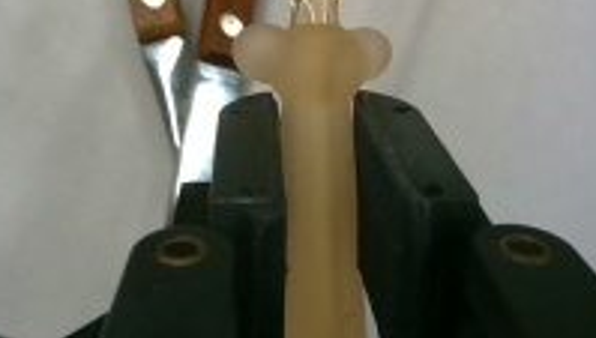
**Question:** Which is the more distant of pixel (163, 279) and pixel (324, 142)? Reply in plain English.
**Answer:** Pixel (324, 142) is further.

**Question:** Which is the more distant of pixel (417, 294) and pixel (564, 219)? Reply in plain English.
**Answer:** Pixel (564, 219) is further.

**Question:** Which is the more distant of pixel (552, 225) and pixel (390, 261)? Reply in plain English.
**Answer:** Pixel (552, 225) is further.

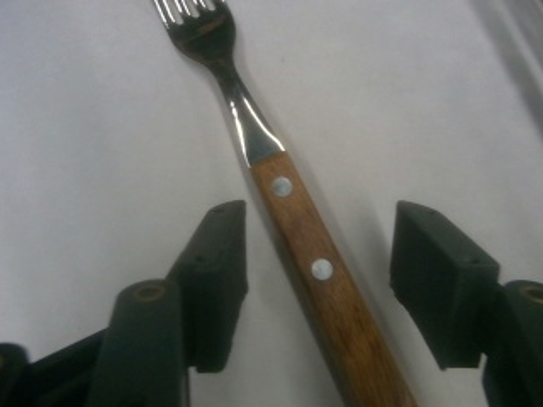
**Question:** Which is the more distant of pixel (542, 280) and the handle @ (319, 275)? Reply in plain English.
**Answer:** Pixel (542, 280) is further.

**Question:** Which is the more distant of pixel (216, 273) and pixel (190, 39)? Reply in plain English.
**Answer:** Pixel (190, 39) is further.

**Question:** Which is the more distant of pixel (445, 353) and pixel (304, 226)? Reply in plain English.
**Answer:** Pixel (304, 226) is further.

